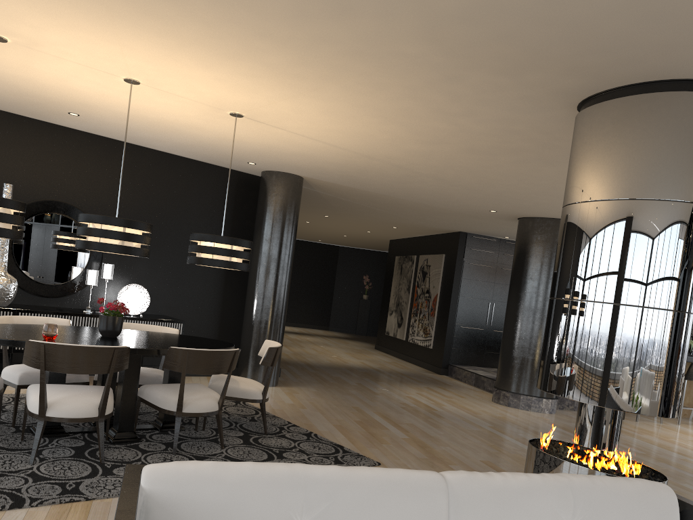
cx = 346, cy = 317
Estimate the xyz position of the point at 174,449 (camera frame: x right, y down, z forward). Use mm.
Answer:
(-1248, 965, 4348)

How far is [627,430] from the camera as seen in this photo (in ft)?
26.1

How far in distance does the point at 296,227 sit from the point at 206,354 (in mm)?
3682

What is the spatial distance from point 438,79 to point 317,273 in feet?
50.2

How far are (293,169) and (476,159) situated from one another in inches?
99.3

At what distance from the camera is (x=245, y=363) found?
7661 mm

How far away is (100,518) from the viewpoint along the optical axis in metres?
3.17

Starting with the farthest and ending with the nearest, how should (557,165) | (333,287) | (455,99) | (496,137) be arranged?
(333,287)
(557,165)
(496,137)
(455,99)

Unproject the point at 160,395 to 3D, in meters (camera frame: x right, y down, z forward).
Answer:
(-1.39, 0.59, 4.46)

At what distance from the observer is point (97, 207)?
6795 millimetres

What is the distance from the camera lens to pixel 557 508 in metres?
2.07

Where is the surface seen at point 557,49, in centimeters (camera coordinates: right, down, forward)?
(109, -138, 308)

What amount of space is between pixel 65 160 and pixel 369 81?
4154 mm

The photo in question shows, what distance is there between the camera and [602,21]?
2.74 metres

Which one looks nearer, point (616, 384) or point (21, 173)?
point (616, 384)

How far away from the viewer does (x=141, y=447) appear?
4.42 m

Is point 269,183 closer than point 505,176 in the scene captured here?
No

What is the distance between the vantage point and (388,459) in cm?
504

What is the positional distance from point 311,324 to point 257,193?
36.4 feet

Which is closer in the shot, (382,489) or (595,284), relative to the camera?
(382,489)

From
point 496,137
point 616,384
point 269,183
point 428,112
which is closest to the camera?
point 616,384

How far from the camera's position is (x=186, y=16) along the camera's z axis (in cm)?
327

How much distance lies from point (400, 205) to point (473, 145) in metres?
3.92
